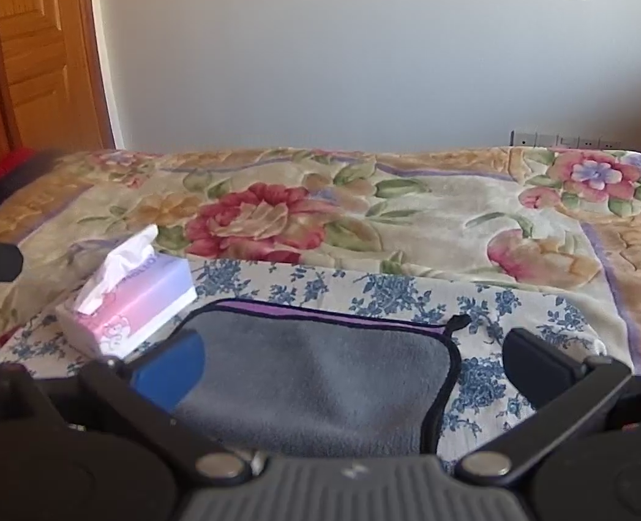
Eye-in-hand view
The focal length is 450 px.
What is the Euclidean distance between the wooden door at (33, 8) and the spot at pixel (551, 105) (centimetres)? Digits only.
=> 196.5
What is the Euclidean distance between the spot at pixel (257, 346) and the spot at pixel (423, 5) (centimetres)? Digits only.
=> 133.4
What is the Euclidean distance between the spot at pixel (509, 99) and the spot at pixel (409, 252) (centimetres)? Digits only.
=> 108.4
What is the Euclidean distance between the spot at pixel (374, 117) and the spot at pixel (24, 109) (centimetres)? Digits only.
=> 133.1
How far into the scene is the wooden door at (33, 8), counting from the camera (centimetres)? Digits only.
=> 127.8
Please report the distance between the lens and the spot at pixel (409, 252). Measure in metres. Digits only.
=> 0.611
